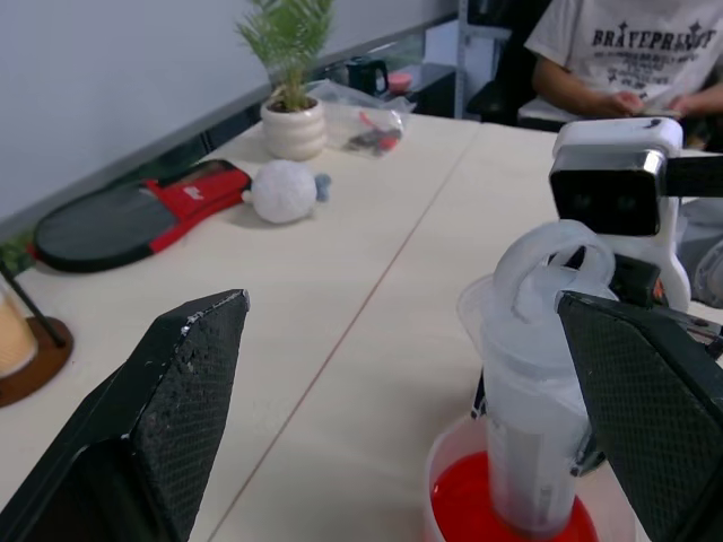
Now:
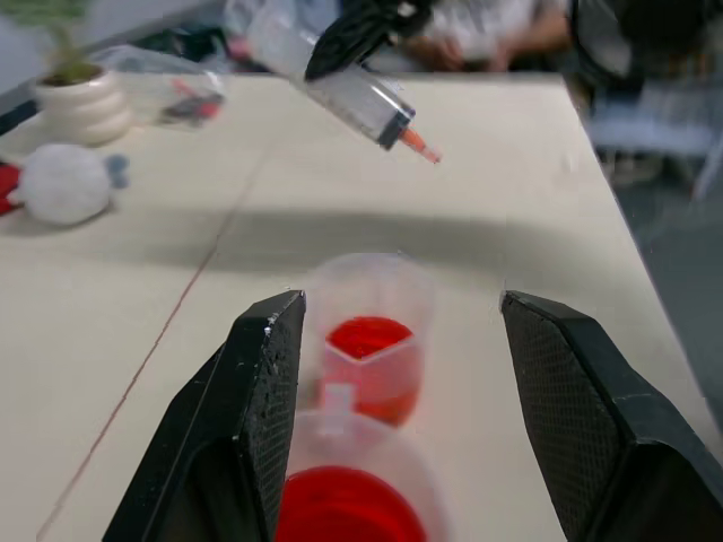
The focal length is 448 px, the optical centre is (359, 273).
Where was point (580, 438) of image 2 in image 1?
on the gripper
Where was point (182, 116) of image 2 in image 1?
[366, 145]
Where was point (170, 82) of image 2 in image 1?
[358, 115]
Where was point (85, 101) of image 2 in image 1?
[298, 125]
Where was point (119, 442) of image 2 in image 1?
[322, 397]
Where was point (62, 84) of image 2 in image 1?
[285, 110]
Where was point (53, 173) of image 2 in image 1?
[280, 182]
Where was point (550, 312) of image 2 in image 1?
on the gripper
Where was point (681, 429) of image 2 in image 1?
on the gripper
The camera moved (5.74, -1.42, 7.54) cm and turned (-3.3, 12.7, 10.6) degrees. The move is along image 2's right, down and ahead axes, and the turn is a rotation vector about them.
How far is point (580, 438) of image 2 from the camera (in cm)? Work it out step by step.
Same point in image 1: it moves with the camera, so can't triangulate
Depth by eye ~ 6.6 cm
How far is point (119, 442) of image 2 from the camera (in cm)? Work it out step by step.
Same point in image 1: (322, 397)
Lens distortion: small
Without the rotation = (322, 397) rotated by (3.3, -12.7, -10.6) degrees = (243, 388)
Disparity in x = 243 - 119 = 124 px
Pixels from centre = 243 - 359 = -116 px
Depth = (focal length * move right - pixels from centre * move ahead) / disparity = (448 * 5.74 - (-116) * 7.54) / 124 = (2571.52 - (-874.64)) / 124 = 3446.16 / 124 = 27.8 cm
